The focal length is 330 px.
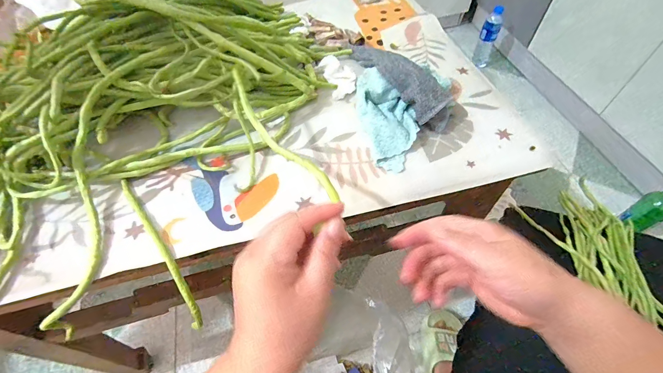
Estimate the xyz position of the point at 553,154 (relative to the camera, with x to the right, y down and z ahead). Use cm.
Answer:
(71.7, -10.5, 105.8)

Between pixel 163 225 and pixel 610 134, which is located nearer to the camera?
pixel 163 225

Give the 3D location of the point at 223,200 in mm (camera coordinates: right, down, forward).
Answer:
(-119, 16, 360)

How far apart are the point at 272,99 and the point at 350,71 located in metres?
0.121

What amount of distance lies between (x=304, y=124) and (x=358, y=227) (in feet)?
0.607

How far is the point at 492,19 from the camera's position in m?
1.261

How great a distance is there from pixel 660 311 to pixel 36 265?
34.85 inches

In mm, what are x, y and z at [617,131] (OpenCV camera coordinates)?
(868, -167, 993)

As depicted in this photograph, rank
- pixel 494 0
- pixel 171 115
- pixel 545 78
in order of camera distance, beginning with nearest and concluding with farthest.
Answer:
pixel 171 115 → pixel 545 78 → pixel 494 0

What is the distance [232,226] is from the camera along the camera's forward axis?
0.342 metres

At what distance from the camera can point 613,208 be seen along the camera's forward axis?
1.009 meters

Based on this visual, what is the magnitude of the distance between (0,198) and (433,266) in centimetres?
44.4

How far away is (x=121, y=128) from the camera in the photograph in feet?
1.351

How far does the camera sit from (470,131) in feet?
1.396

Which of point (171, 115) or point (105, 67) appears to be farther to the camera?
point (171, 115)

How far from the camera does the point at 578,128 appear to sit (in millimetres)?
1133

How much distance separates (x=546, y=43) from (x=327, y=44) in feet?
3.593

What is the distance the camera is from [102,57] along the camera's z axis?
38.3 cm

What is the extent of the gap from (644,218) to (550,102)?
0.562 metres

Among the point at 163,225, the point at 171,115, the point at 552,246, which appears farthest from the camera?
the point at 552,246

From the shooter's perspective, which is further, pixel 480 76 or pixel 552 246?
pixel 552 246

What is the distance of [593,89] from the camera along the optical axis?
1040mm

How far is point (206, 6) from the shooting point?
44.0cm
